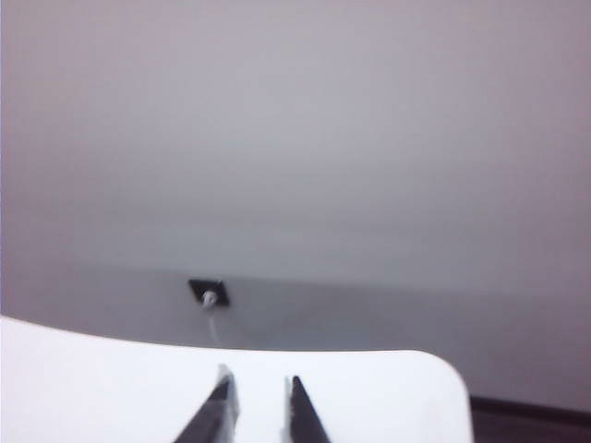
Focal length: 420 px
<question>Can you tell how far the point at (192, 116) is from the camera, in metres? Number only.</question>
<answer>0.709</answer>
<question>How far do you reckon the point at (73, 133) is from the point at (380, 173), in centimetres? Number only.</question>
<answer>57.3</answer>
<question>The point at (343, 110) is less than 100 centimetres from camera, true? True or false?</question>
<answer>True</answer>
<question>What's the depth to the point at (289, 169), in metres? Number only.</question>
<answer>0.732</answer>
